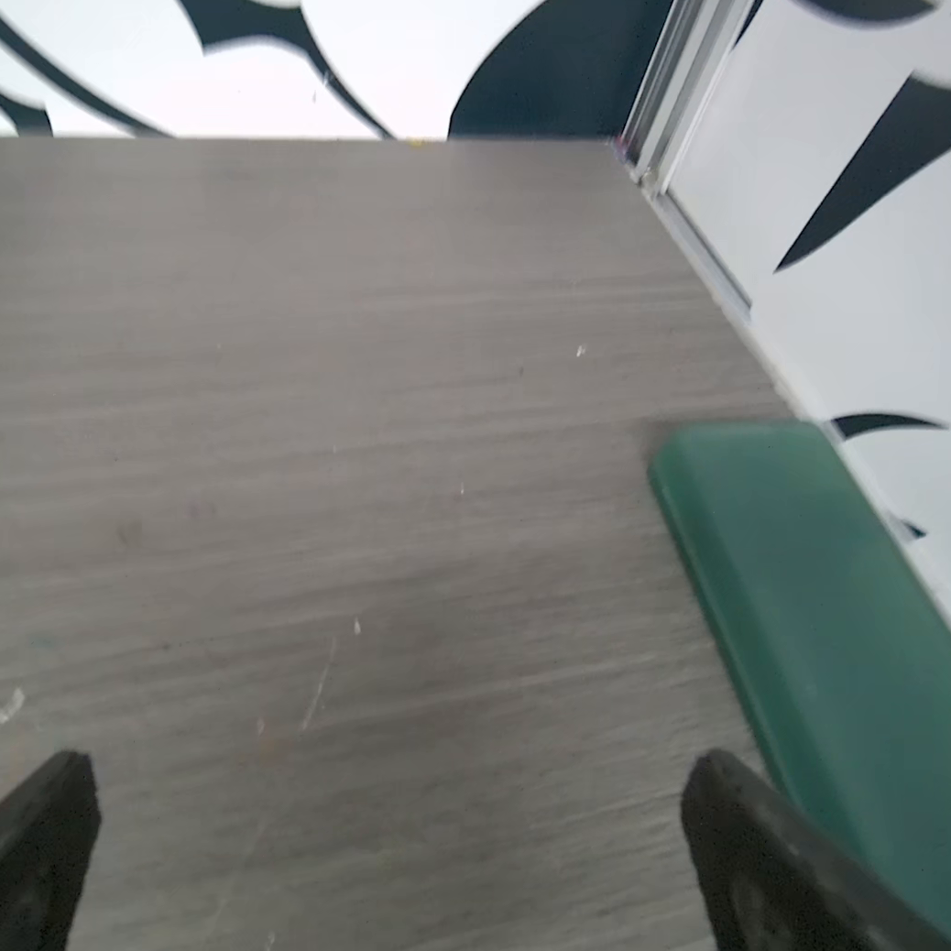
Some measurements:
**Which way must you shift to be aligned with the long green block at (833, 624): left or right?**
right

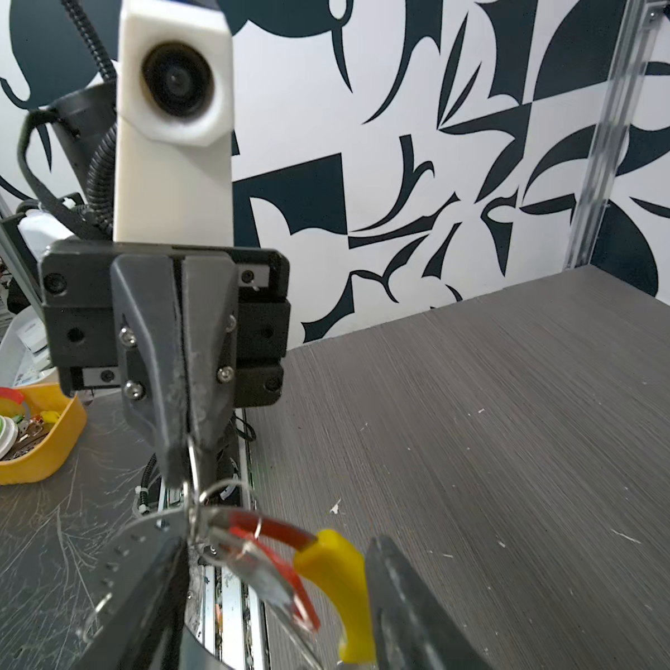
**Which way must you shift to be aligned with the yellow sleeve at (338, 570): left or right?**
right

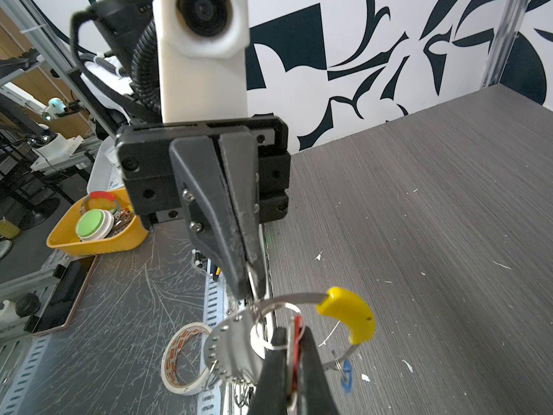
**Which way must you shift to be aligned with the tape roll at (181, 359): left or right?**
left

